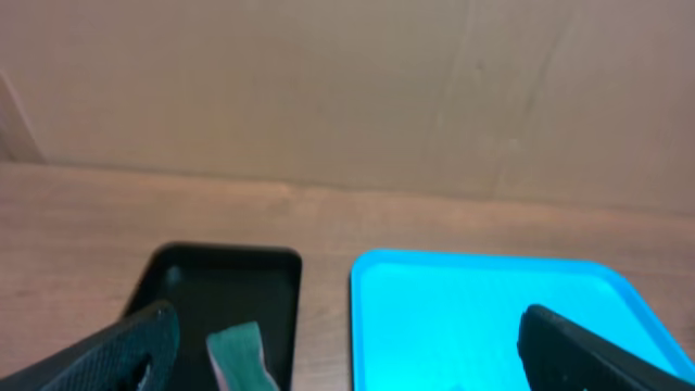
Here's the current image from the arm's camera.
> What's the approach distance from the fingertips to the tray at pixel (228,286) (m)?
0.286 m forward.
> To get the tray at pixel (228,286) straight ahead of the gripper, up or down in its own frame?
In the gripper frame, pointing straight at the tray at pixel (228,286) requires the gripper to move down.
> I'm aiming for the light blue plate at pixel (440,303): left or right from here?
Easy: right.
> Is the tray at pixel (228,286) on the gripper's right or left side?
Left, as far as I can tell.
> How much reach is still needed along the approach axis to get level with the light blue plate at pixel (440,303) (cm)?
28.8 cm forward.
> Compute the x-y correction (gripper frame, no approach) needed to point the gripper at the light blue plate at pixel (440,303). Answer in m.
It's 0.122 m right and 0.263 m down in the gripper's frame.
